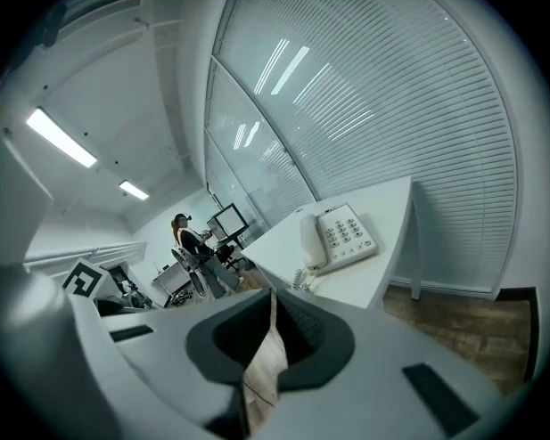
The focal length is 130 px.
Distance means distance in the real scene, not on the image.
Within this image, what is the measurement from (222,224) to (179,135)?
2802mm

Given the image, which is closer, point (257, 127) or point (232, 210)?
point (257, 127)

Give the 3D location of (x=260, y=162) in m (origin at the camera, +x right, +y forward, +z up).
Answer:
(-0.134, 1.208, 0.543)

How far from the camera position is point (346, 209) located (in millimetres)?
371

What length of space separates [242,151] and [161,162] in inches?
136.97

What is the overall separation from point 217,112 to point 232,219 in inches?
60.75

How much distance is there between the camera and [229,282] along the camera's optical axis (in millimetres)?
2220

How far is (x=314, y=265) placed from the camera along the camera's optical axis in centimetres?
27.4

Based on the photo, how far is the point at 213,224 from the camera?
231.4 cm

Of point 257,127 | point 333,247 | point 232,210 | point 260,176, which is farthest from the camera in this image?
point 232,210

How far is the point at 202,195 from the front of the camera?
4481mm

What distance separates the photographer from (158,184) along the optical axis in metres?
3.757

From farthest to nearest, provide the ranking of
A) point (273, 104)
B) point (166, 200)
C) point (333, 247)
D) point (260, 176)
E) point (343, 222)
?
point (166, 200), point (260, 176), point (273, 104), point (343, 222), point (333, 247)

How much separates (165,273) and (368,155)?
5290 mm

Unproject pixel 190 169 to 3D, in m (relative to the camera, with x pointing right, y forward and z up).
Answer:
(-3.173, 4.379, 1.897)

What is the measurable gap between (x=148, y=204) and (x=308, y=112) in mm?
5545

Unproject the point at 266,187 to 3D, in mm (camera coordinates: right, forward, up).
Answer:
(-84, 1391, 343)

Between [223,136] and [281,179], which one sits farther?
[223,136]

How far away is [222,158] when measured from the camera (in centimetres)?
181.7

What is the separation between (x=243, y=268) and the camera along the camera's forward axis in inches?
110.56

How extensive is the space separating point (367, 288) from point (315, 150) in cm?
77.6

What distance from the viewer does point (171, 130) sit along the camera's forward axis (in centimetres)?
233.3

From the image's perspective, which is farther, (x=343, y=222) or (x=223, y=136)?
(x=223, y=136)
